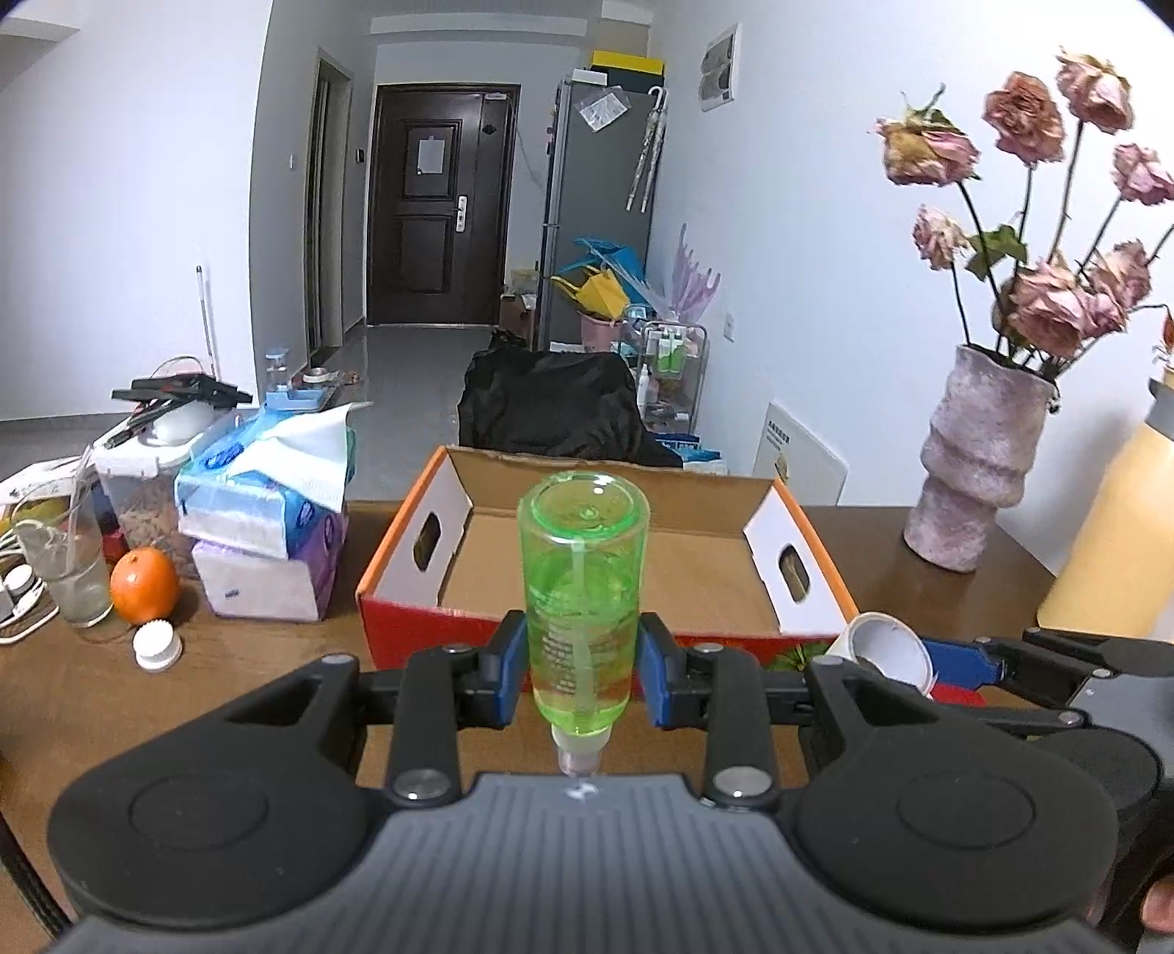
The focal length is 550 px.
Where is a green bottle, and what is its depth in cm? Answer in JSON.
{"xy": [585, 525], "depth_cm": 12.4}
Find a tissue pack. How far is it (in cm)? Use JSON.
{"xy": [242, 511], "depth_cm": 32.9}
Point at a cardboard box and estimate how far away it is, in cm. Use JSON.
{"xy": [442, 577], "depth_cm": 43.7}
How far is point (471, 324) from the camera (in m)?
4.507
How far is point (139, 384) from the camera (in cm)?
34.7
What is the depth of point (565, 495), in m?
0.131
